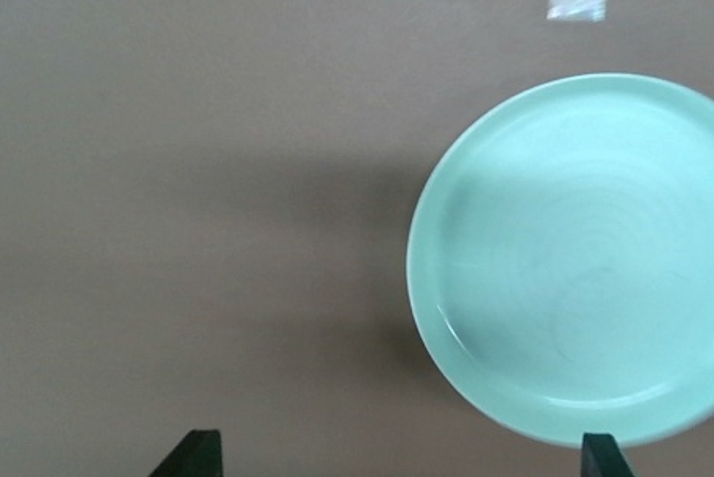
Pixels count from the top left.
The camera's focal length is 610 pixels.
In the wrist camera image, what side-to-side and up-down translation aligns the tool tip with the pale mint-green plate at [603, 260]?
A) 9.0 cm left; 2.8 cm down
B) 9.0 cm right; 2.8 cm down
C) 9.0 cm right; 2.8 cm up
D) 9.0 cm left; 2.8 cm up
C) 9.0 cm right; 2.8 cm up
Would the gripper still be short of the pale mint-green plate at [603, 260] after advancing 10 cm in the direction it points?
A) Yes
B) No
A) Yes
